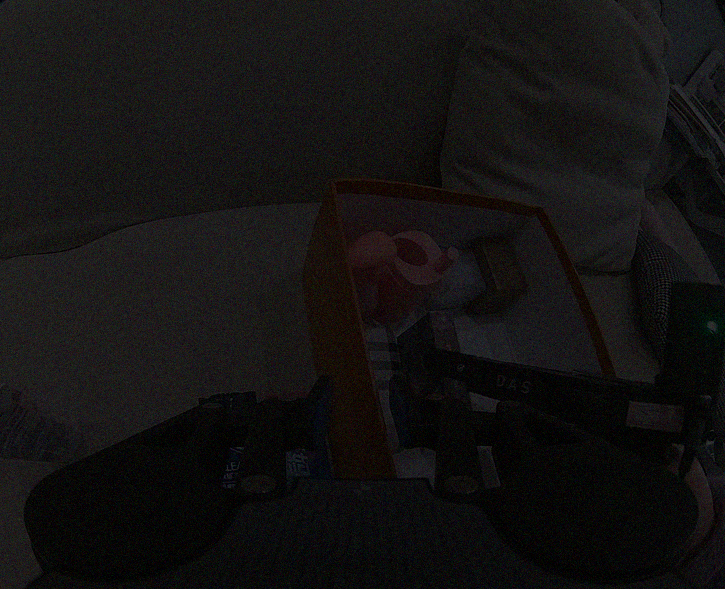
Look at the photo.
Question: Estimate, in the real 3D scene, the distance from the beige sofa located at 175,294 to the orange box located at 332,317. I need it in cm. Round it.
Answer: about 15 centimetres

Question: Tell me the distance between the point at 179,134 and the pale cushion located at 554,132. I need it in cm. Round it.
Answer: about 40 centimetres

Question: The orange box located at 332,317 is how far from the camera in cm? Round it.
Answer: about 23 centimetres

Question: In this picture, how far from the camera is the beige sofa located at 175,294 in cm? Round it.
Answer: about 28 centimetres

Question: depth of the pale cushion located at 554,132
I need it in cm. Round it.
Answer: about 32 centimetres

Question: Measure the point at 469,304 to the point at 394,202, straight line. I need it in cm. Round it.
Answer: about 15 centimetres

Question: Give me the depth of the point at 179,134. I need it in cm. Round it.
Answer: about 28 centimetres

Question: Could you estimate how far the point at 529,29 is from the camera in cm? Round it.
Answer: about 24 centimetres

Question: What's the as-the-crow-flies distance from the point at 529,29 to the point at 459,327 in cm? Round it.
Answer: about 32 centimetres

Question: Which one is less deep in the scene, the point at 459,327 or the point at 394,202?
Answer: the point at 394,202

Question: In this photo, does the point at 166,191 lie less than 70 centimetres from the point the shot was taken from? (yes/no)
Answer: yes

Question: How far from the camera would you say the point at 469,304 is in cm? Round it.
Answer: about 34 centimetres

